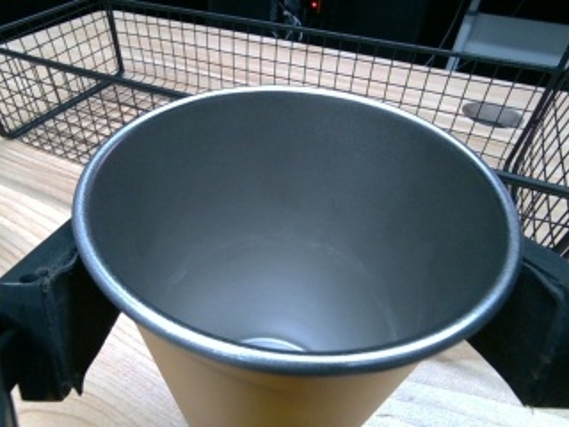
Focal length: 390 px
Looking at this photo, what's the depth of the cup at 297,258? Approx. 11.9 centimetres.
Which of the two, the spot at pixel 15,159 or the spot at pixel 445,395, is further from the camera? The spot at pixel 15,159.
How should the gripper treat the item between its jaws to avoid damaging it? Grip it firmly but gently on both sides, without squeezing hard enough to dent it.
Please report the distance between the lens and the spot at pixel 86,125. Approx. 31.4 centimetres.
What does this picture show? A gripper with dark jaws holds an empty cup with a grey metallic interior above a light wooden surface, with a black wire basket behind it.
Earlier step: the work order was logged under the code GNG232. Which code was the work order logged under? GNG232
Which one is deeper in the image, the spot at pixel 523,209 or the spot at pixel 349,271? The spot at pixel 523,209.
